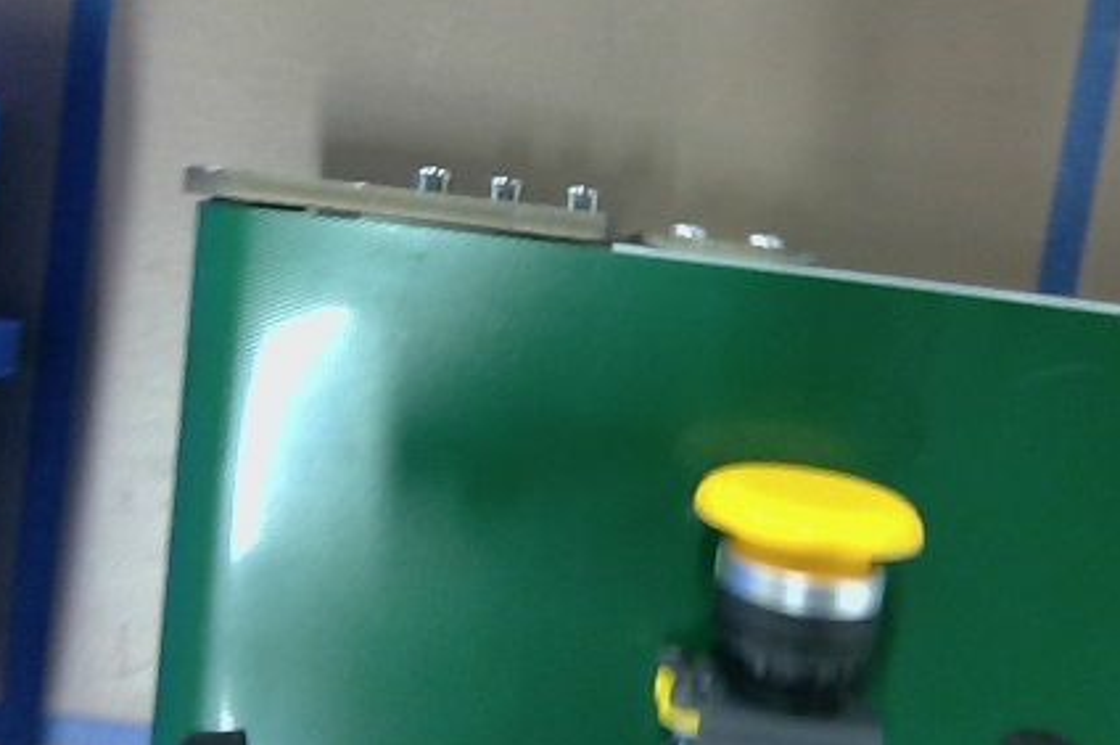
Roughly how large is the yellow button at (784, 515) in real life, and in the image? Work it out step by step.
Physical size ~ 4.5 cm
Endpoints: (695, 499), (923, 541)
Size in pixels = sqrt((923 - 695)**2 + (541 - 499)**2) = 232 px
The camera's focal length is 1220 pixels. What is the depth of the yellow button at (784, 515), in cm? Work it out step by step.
Distance from the camera = focal length * physical size / size in pixels = 1220 * 4.5 / 232 = 23.7 cm
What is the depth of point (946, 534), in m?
0.247
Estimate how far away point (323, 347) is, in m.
0.244
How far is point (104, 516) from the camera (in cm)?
32.3
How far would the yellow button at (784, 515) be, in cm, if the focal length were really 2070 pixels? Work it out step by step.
Distance from the camera = focal length * physical size / size in pixels = 2070 * 4.5 / 232 = 40.2 cm
